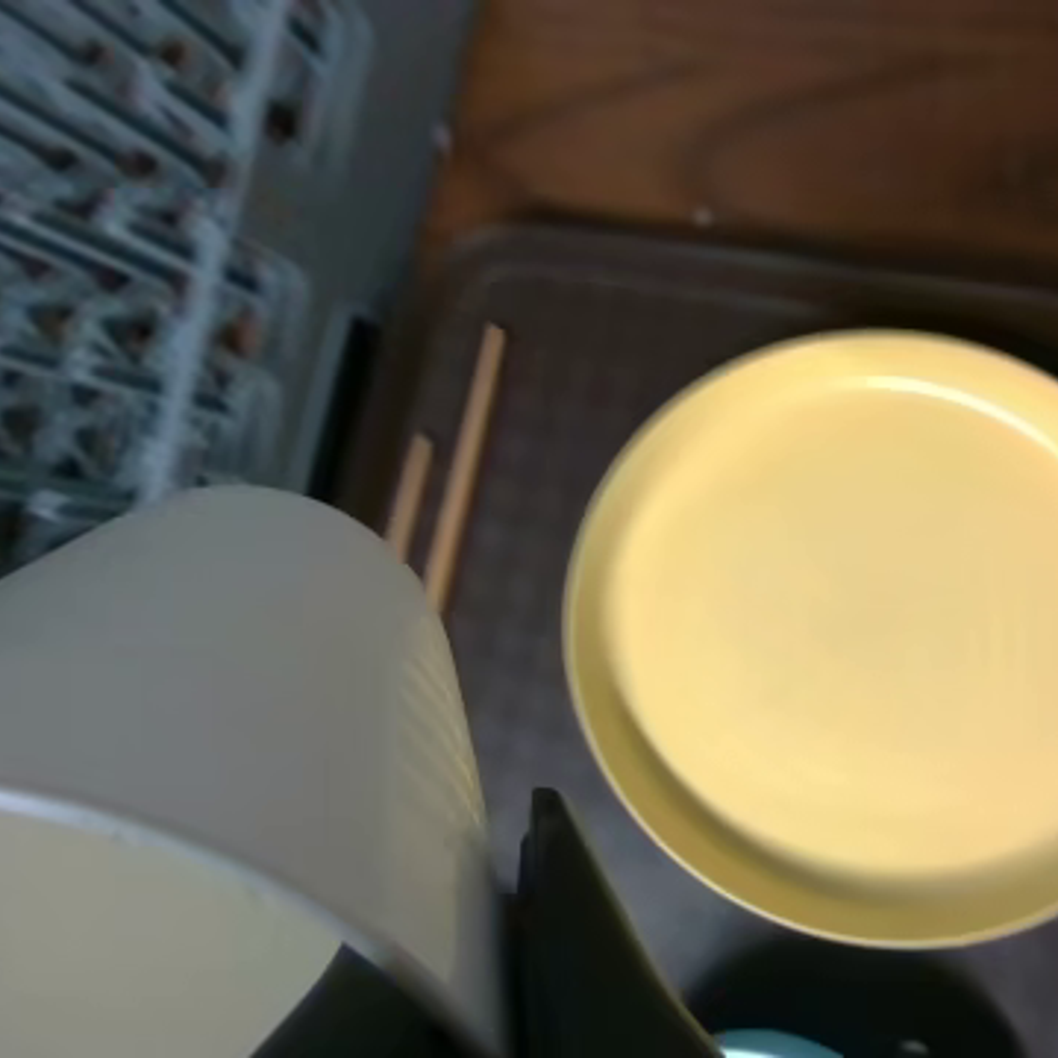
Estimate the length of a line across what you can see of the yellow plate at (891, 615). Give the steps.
Real size ≈ 18.5 cm
Opposite edges: (893, 333), (893, 944)
Size in pixels = 944 - 333 = 611 px
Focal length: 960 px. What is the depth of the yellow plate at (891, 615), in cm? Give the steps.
Distance = focal length × real size / size in pixels = 960 × 18.5 / 611 = 29.1 cm
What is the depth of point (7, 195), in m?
0.466
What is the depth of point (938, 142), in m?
0.311
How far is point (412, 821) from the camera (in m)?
0.077
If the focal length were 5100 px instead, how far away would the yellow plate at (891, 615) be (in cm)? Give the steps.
Distance = focal length × real size / size in pixels = 5100 × 18.5 / 611 = 154.4 cm
